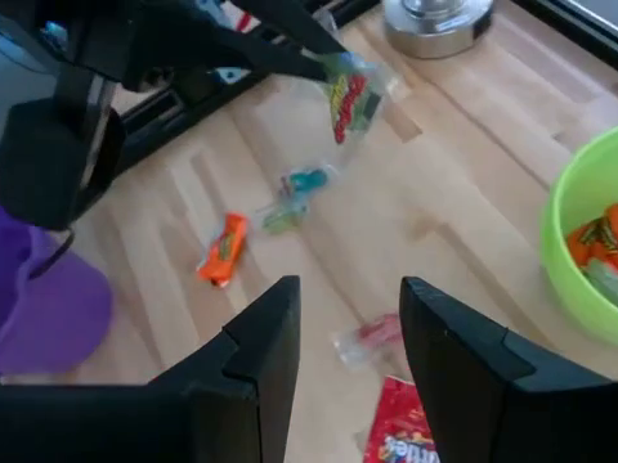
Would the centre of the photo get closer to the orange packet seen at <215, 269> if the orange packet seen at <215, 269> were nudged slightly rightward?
Yes.
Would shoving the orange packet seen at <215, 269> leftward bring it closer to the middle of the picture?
No.
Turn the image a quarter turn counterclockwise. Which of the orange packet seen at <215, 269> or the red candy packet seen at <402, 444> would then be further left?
The orange packet.
